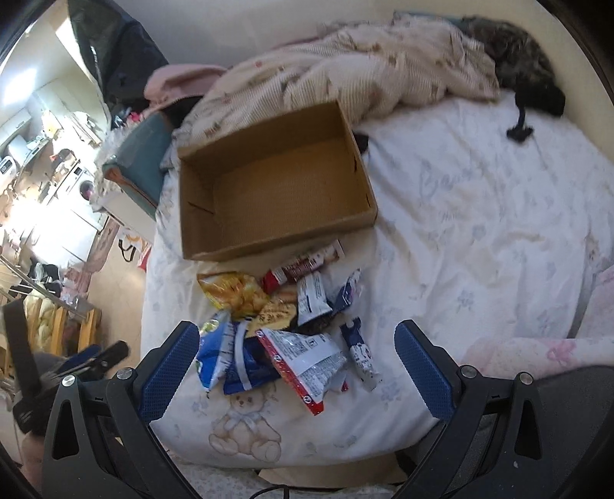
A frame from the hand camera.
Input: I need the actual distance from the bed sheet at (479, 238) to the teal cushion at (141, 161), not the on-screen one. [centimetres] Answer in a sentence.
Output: A straight line from the bed sheet at (479, 238) to the teal cushion at (141, 161) would be 87.9 centimetres long.
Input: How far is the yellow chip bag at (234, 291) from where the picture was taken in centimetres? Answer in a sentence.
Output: Seen from the camera, the yellow chip bag at (234, 291) lies at a depth of 32.2 centimetres.
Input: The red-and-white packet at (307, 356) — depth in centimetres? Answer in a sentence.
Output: Measured from the camera, the red-and-white packet at (307, 356) is 21.7 centimetres away.
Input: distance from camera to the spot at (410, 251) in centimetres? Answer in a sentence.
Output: In this image, the depth of the spot at (410, 251) is roughly 29.6 centimetres.
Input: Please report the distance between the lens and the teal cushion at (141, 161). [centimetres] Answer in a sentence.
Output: From the lens, the teal cushion at (141, 161) is about 60.2 centimetres away.
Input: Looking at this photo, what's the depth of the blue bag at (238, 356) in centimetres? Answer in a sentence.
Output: Along the camera's viewing axis, the blue bag at (238, 356) is 25.0 centimetres out.
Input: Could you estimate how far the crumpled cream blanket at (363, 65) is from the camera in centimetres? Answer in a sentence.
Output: The distance between the lens and the crumpled cream blanket at (363, 65) is 38.8 centimetres.
